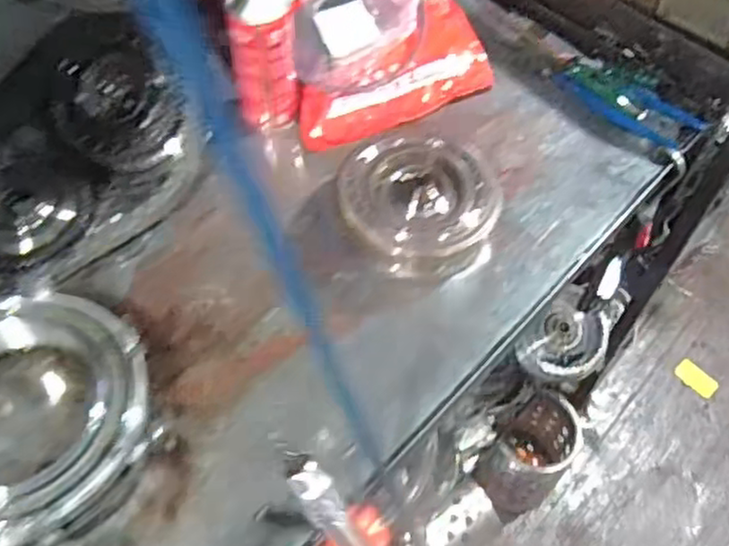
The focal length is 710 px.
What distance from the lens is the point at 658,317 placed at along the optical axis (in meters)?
1.64

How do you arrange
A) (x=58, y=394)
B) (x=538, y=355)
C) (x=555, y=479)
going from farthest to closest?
(x=555, y=479)
(x=538, y=355)
(x=58, y=394)

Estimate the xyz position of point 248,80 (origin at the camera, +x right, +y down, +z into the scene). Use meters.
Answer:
(-0.130, -0.218, 0.799)

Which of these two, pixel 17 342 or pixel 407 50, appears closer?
pixel 17 342

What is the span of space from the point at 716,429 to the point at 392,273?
1088mm

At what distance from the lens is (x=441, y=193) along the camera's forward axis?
0.76 metres

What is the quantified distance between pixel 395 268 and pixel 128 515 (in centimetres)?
34.8

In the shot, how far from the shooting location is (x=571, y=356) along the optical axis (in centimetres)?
110.0

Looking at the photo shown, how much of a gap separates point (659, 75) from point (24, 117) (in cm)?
76.7

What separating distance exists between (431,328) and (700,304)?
46.27 inches

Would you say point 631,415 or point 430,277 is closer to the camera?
point 430,277

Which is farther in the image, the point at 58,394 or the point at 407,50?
the point at 407,50

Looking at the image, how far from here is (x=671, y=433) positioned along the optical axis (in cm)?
149.2

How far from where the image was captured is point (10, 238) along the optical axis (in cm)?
83.7

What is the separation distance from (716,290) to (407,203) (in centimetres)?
123.4

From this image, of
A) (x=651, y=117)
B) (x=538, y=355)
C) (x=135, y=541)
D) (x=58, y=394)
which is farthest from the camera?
(x=538, y=355)

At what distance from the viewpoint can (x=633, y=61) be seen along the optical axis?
2.891ft

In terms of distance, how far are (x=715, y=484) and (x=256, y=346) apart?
1.15 metres

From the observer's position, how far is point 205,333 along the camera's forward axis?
28.81 inches

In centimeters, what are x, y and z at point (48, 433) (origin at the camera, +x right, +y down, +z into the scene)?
(-30.8, 15.7, 70.8)

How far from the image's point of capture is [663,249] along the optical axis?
3.571ft

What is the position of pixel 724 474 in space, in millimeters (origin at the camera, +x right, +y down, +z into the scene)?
(748, 419, 1443)

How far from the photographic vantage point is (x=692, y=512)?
1.41 meters
